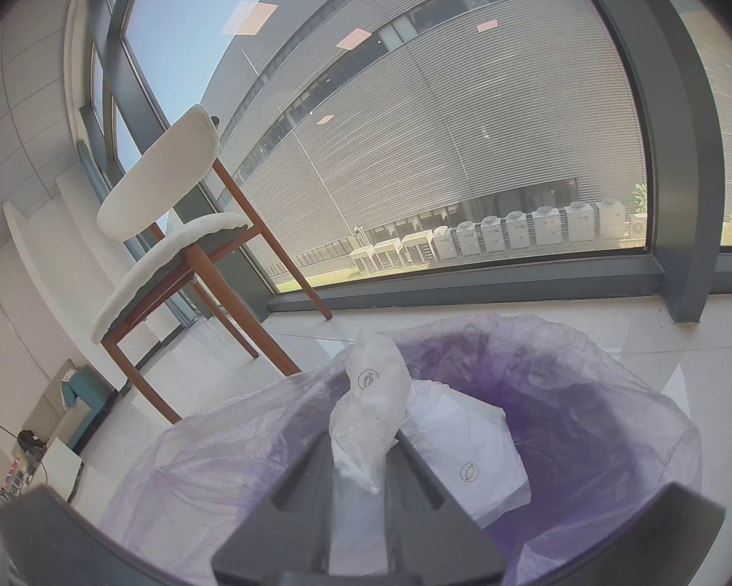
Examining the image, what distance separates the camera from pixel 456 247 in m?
0.53

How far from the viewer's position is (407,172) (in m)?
0.47

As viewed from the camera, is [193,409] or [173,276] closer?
[173,276]

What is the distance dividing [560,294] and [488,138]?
31.8 centimetres

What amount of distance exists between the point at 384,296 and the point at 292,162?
47.1 centimetres

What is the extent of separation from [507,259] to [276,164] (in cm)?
69.5

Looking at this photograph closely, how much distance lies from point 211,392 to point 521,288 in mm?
1029

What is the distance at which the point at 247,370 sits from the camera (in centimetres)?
72.6

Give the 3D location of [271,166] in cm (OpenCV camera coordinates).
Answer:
(-29.6, -40.7, 64.4)

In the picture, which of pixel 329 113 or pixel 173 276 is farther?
pixel 329 113

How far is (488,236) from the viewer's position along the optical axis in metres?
0.47

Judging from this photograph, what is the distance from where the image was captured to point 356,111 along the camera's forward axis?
0.43 meters

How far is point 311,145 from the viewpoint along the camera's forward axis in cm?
53.6

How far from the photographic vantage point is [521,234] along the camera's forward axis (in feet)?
1.38

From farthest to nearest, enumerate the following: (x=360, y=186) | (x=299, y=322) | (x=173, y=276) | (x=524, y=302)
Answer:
(x=299, y=322), (x=360, y=186), (x=524, y=302), (x=173, y=276)

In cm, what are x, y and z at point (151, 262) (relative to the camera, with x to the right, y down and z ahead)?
(-27.9, -4.5, 22.5)

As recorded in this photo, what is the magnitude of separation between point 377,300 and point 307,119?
0.52 metres

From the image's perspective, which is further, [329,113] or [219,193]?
[219,193]

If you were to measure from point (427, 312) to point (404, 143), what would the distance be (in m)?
0.38

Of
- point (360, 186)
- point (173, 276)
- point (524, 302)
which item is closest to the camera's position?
point (173, 276)

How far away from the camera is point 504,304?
42.8cm

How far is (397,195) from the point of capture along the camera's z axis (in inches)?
20.56

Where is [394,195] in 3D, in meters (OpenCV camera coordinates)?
(0.068, -0.235, 0.525)
